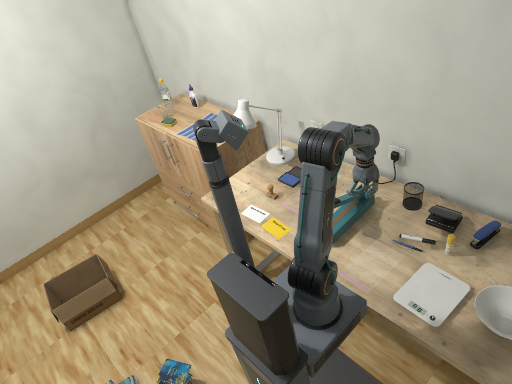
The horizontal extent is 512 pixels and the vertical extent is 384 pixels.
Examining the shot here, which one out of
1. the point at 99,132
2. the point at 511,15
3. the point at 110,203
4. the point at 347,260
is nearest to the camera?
the point at 511,15

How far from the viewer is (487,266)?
1.346 m

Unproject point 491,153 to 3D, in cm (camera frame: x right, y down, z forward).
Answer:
(88.1, -14.4, 138.3)

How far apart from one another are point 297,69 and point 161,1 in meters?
1.187

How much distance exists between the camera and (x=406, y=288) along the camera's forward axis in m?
1.319

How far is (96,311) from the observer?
2.471m

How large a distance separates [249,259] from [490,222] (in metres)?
0.993

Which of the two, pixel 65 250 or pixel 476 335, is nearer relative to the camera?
pixel 476 335

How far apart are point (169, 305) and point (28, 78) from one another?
5.965ft

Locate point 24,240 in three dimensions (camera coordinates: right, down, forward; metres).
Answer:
(-1.819, 0.381, 2.906)

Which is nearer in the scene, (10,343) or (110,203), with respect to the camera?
(10,343)

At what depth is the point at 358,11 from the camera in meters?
1.457

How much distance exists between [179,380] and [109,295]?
889 mm

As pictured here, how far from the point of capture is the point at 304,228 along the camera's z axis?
3.300 ft

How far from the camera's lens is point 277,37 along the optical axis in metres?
1.853

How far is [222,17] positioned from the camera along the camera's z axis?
6.812 feet

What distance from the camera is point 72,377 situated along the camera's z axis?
2.173 m

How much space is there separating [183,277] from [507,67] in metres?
2.174

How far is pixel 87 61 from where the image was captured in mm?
2745

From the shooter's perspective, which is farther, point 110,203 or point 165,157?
point 110,203

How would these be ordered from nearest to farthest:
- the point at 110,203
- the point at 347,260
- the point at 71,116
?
the point at 347,260 → the point at 71,116 → the point at 110,203

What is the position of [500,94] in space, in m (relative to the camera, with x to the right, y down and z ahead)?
(0.825, -0.329, 1.248)

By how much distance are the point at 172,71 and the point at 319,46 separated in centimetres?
152.5
